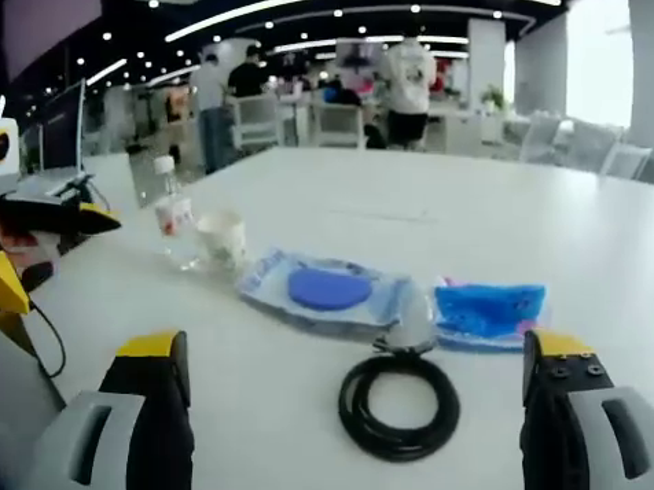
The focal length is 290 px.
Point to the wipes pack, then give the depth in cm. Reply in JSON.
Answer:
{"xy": [326, 291], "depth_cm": 35.6}

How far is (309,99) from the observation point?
3410 mm

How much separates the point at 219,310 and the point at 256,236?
0.655 ft

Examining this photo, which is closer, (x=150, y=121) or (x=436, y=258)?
(x=436, y=258)

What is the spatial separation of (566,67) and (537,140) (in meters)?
2.278

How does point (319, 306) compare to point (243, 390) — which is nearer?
point (243, 390)

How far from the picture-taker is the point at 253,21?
417.9cm

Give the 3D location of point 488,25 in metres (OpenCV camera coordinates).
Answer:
(2.932, -3.986, 3.603)

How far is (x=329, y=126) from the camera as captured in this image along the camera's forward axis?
255.2cm

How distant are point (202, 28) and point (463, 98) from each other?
5143mm

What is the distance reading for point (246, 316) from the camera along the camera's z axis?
0.342 m

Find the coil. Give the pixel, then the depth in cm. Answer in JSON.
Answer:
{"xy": [399, 405], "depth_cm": 22.6}

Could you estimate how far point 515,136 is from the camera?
2631 millimetres

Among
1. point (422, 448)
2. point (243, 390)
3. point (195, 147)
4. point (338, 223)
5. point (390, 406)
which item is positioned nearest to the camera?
point (422, 448)

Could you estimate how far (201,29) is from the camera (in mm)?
3975

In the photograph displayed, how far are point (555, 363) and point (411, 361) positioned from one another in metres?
0.198

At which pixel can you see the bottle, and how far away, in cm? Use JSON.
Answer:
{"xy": [172, 214], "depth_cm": 37.8}

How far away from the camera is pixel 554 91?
301.9 cm

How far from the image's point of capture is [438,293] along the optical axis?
303 mm

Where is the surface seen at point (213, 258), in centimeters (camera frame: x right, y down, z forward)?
(-16.2, 2.3, 39.6)
